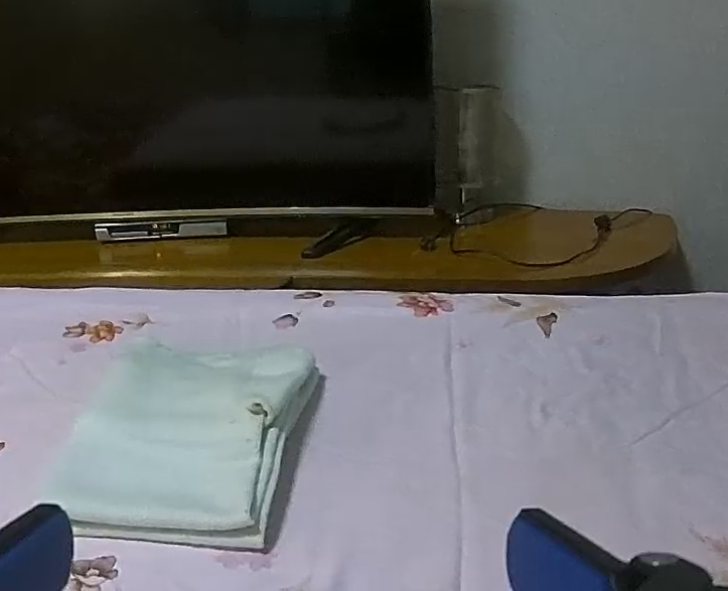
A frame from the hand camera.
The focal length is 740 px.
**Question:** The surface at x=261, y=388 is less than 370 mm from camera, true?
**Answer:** no

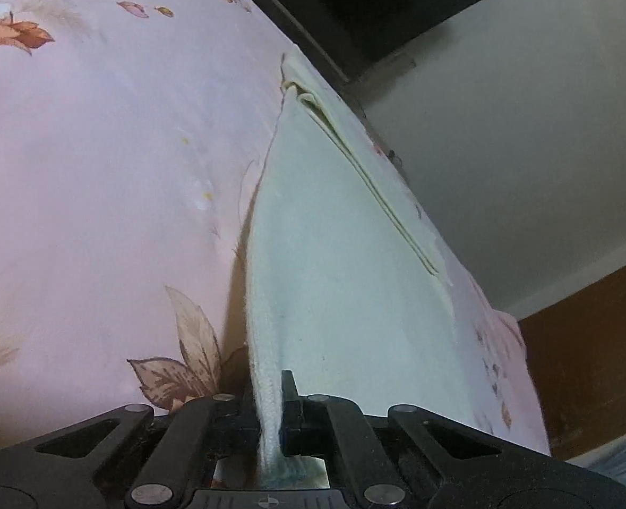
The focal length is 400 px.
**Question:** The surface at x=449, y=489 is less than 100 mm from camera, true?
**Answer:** yes

